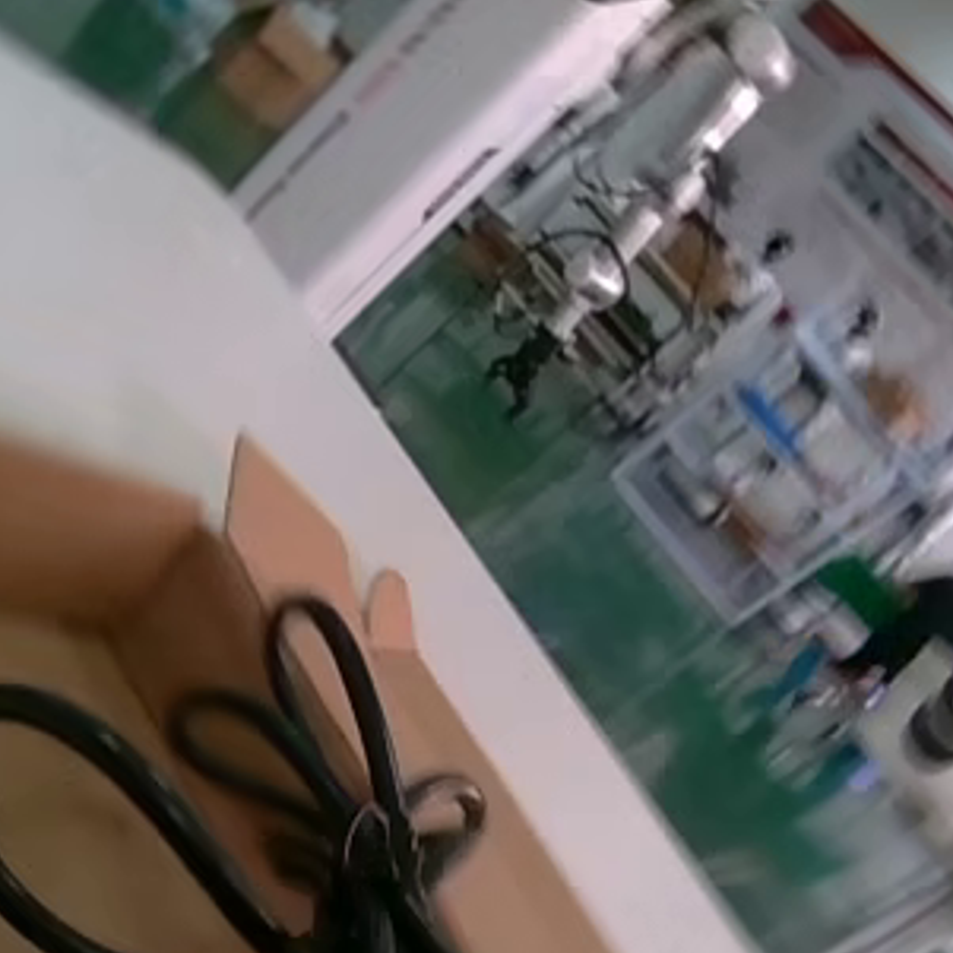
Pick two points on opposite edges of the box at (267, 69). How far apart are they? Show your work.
Actual span ≈ 39.9 cm
Endpoints: (239, 101), (306, 29)
Span in the image = sqrt((306 - 239)^2 + (101 - 29)^2) = 98 px
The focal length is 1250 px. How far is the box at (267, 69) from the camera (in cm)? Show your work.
Distance from the camera = focal length * actual span / span in the image = 1250 * 39.9 / 98 = 508.9 cm
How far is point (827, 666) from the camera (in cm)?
507.0
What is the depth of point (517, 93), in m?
2.133
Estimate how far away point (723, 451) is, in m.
5.775
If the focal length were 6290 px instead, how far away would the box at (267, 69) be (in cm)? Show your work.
Distance from the camera = focal length * actual span / span in the image = 6290 * 39.9 / 98 = 2560.9 cm
